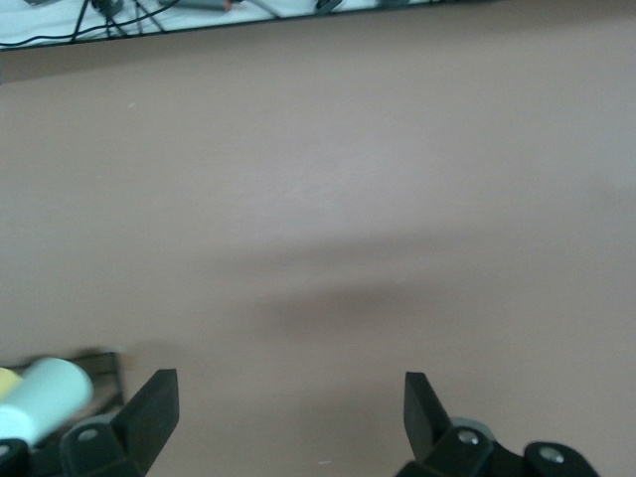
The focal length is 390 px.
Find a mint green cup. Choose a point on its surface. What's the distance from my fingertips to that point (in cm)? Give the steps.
Where the fingertips would meet: at (295, 380), depth: about 16.4 cm
Mint green cup: at (46, 397), depth: about 43.5 cm
Ahead = object depth - fingertip depth = 43.5 - 16.4 = 27.1 cm
Right of the fingertips: about -30.3 cm
Down from the fingertips: about 12.1 cm
Straight-line distance = sqrt(ahead^2 + right^2 + down^2) = sqrt(27.1^2 + (-30.3)^2 + 12.1^2) = 42.4 cm
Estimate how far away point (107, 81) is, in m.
0.536
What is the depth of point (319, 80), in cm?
53.3
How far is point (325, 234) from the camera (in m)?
0.551
